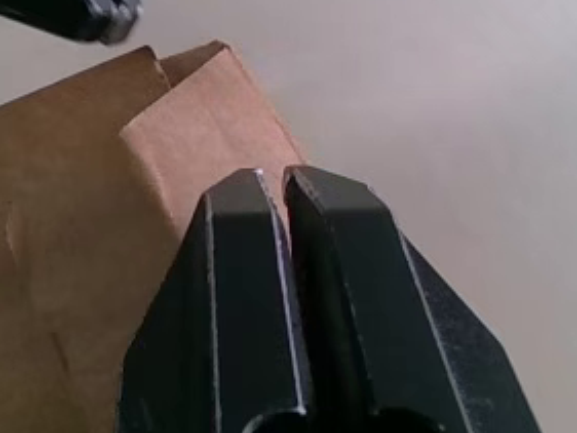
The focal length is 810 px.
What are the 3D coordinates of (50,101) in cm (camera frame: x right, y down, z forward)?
(-3.8, -1.8, 12.6)

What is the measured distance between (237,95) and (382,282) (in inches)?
2.47

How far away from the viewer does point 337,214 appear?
0.271 ft

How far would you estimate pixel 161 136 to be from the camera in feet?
0.402

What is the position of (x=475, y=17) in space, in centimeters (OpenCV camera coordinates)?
(5.3, -5.7, 23.2)

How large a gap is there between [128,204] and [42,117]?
22 millimetres

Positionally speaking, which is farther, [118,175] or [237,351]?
[118,175]

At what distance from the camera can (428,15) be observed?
232 mm

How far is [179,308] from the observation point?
72mm

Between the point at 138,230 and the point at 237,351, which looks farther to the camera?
the point at 138,230

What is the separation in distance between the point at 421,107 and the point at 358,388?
0.516 feet

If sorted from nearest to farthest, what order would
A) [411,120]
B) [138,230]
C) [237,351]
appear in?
[237,351], [138,230], [411,120]

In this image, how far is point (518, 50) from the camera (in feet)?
0.742

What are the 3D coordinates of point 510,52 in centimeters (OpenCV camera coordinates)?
(6.1, -4.5, 22.6)

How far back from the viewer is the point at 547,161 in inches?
8.14

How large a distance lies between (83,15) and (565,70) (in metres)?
0.165

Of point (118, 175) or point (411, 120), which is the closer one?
point (118, 175)

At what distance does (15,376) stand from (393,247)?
0.186 feet

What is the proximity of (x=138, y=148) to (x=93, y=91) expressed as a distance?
1.5 centimetres

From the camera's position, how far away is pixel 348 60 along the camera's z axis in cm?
22.1

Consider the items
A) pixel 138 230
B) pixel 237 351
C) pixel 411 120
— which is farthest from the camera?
pixel 411 120

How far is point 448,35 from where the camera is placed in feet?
0.747

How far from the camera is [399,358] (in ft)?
0.220
